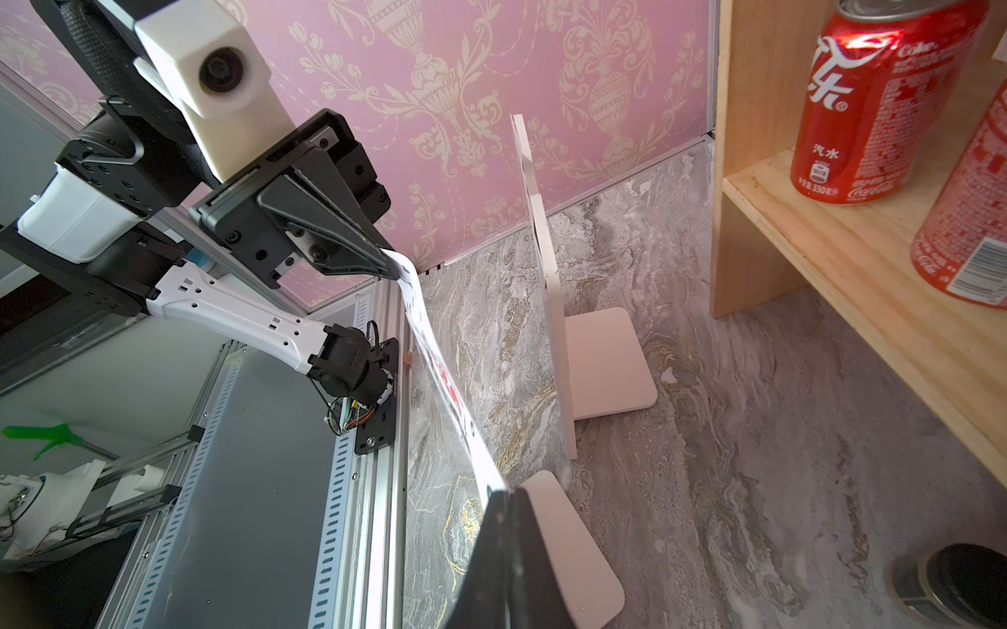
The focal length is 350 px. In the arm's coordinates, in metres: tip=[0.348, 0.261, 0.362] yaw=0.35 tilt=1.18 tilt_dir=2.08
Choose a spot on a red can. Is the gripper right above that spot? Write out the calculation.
Red can: at (893, 51)
Where the gripper would land: (630, 590)
Error right in the picture ≈ 0.199 m
Error up in the picture ≈ 0.189 m
Picture right, in the arm's axes = (cos(yaw), sin(yaw)) = (cos(0.35), sin(0.35)) = (0.939, 0.343)
Picture up, in the arm's axes = (-sin(yaw), cos(yaw)) = (-0.343, 0.939)
Move = error right · picture right + error up · picture up = 0.199 · (0.939, 0.343) + 0.189 · (-0.343, 0.939) = (0.122, 0.246) m
New position = tip + move = (0.348, 0.261) + (0.122, 0.246) = (0.470, 0.507) m
Length of the move = √(0.122² + 0.246²) = 0.275 m
Lined up (within 0.02 m)? 0.275 ≥ 0.02, so no
